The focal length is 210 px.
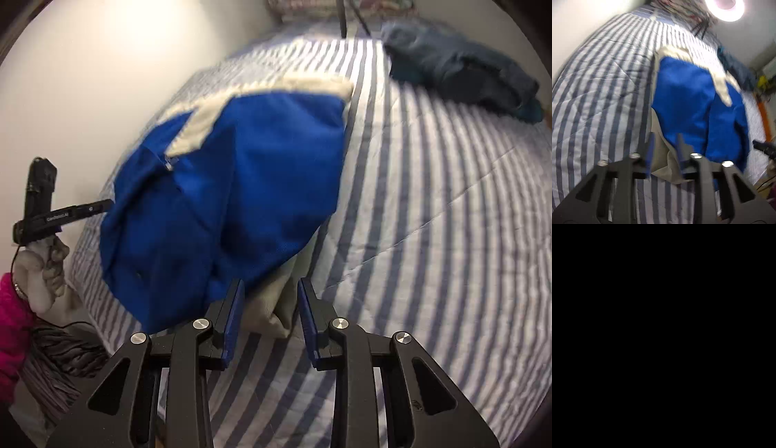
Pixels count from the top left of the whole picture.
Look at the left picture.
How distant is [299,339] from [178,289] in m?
0.10

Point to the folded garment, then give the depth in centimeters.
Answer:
(241, 179), 15.9 centimeters

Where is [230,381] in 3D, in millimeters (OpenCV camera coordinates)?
(-35, 131, 146)

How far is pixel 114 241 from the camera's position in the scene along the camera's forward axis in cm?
21.3

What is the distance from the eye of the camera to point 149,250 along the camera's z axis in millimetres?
175

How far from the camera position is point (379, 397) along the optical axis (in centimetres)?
10.2

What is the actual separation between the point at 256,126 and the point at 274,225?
10.1 centimetres

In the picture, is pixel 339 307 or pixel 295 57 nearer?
pixel 339 307

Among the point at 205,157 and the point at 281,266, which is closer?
the point at 281,266

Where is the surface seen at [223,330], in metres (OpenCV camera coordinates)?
(-0.018, 0.039, 0.074)

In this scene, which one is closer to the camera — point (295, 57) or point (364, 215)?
point (364, 215)

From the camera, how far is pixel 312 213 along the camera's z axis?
144 millimetres

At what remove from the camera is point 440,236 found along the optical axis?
136mm

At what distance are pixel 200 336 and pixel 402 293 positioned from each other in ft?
0.46

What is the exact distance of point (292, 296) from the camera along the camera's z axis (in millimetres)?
159

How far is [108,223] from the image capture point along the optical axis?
0.21 meters

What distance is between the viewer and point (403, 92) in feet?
0.70

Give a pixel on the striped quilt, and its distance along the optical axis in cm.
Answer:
(430, 224), 14.3 cm
